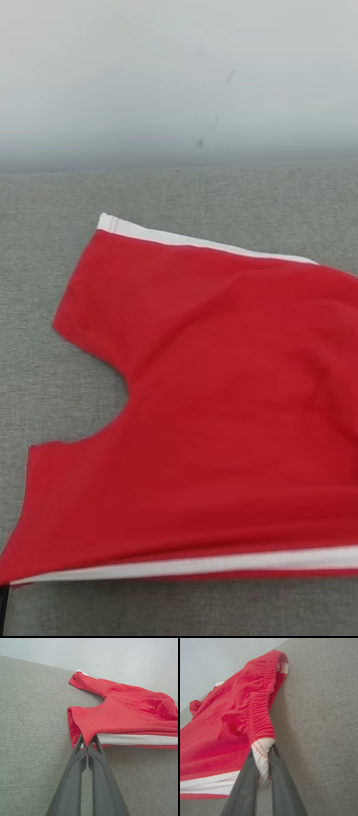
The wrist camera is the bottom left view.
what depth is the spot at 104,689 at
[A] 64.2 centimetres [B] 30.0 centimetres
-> B
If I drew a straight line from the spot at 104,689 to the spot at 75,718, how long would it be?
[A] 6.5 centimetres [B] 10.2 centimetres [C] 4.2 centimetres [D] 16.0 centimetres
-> D
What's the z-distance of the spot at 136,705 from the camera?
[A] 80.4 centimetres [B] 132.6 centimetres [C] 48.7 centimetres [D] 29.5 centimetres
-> D
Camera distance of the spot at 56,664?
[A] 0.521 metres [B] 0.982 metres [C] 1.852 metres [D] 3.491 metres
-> A
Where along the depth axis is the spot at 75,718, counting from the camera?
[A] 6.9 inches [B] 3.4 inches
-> A
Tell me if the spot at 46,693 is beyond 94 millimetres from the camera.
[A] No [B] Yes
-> B
